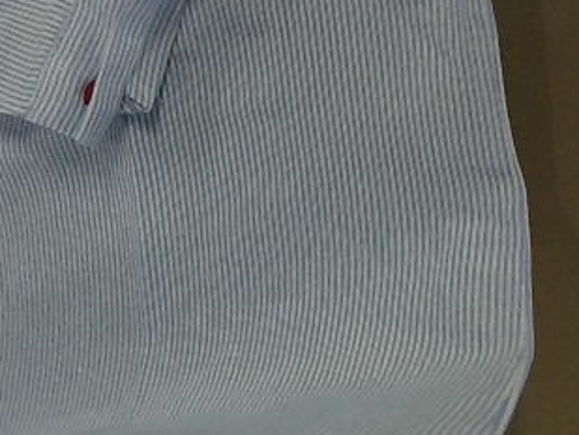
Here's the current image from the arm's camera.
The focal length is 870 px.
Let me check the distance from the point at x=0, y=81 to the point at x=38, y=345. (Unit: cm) 11.1cm.
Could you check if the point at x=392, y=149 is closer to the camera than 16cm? Nope.
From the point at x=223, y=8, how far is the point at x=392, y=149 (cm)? 8.4cm.
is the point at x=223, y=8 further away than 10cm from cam Yep.
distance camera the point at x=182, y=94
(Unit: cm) 33.7cm.
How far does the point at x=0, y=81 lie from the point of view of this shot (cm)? 34.7cm.
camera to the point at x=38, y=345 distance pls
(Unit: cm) 36.6cm.
